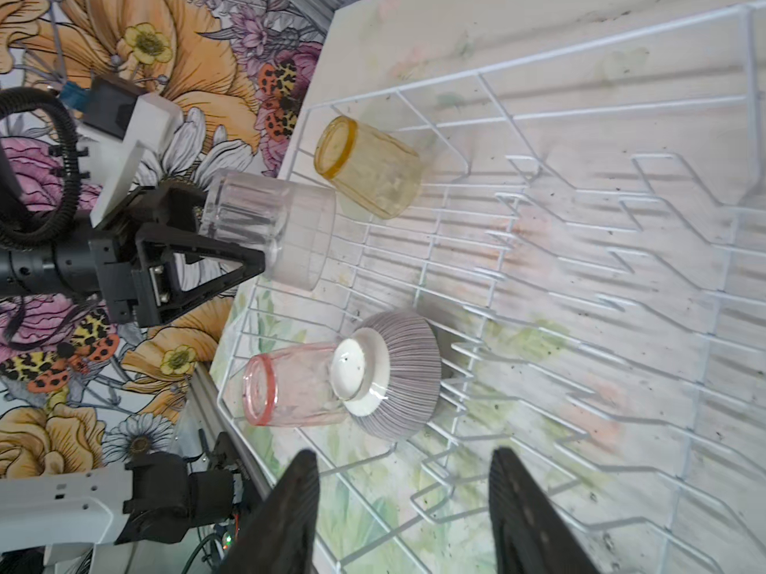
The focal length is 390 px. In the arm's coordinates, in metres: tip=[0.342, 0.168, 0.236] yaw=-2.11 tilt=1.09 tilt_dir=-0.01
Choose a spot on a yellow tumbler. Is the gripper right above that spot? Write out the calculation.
Yellow tumbler: at (369, 167)
Where the gripper would land: (650, 441)
Offset right in the picture ≈ -0.172 m
Offset up in the picture ≈ 0.228 m
Picture right, in the arm's axes = (cos(yaw), sin(yaw)) = (cos(-2.11), sin(-2.11)) = (-0.513, -0.858)
Picture up, in the arm's axes = (-sin(yaw), cos(yaw)) = (0.858, -0.513)
Move = offset right × picture right + offset up × picture up = -0.172 × (-0.513, -0.858) + 0.228 × (0.858, -0.513) = (0.284, 0.031) m
Goal = tip + move = (0.342, 0.168) + (0.284, 0.031) = (0.626, 0.199) m
Distance to move = √(0.284² + 0.031²) = 0.286 m
Lined up (within 0.02 m)? 0.286 ≥ 0.02, so no
